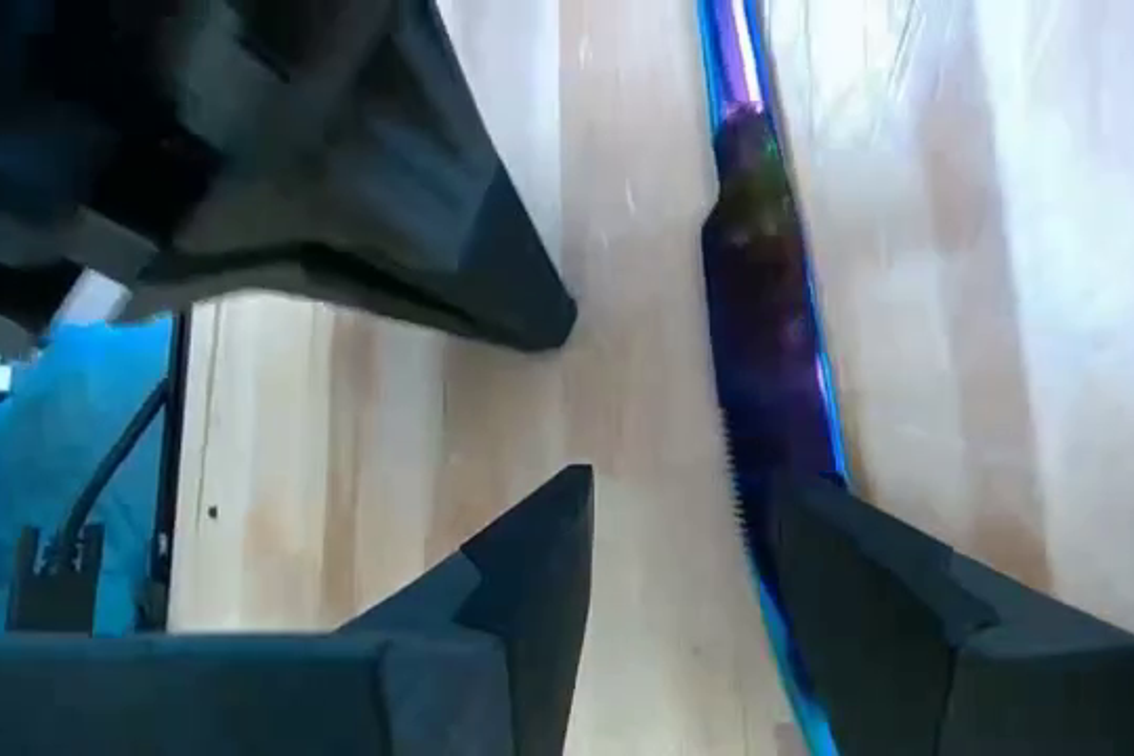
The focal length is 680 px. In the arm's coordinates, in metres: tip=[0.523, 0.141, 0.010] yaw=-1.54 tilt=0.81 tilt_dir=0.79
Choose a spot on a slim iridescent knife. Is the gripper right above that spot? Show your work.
Slim iridescent knife: pixel (773, 368)
Where the gripper would land: (726, 495)
Offset right in the picture ≈ 0.011 m
Offset up in the picture ≈ 0.021 m
Picture right, in the arm's axes = (cos(yaw), sin(yaw)) = (cos(-1.54), sin(-1.54)) = (0.031, -1.000)
Picture up, in the arm's axes = (-sin(yaw), cos(yaw)) = (1.000, 0.031)
Move = offset right * picture right + offset up * picture up = 0.011 * (0.031, -1.000) + 0.021 * (1.000, 0.031) = (0.021, -0.010) m
Goal = tip + move = (0.523, 0.141) + (0.021, -0.010) = (0.544, 0.131) m
Distance to move = sqrt(0.021^2 + (-0.010)^2) = 0.023 m
Lined up (within 0.02 m)? 0.023 >= 0.02, so no
